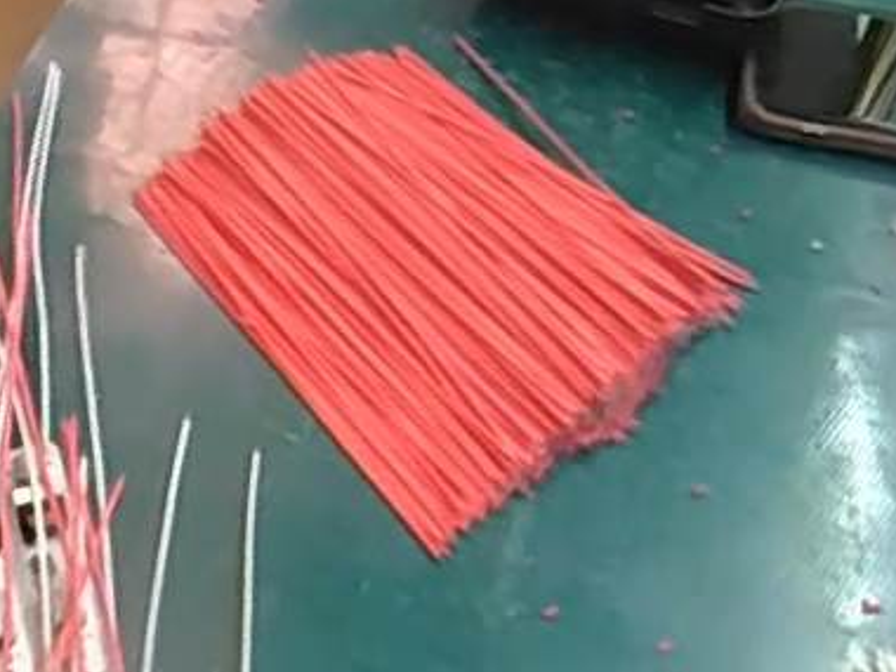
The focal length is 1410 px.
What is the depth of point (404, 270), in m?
0.39
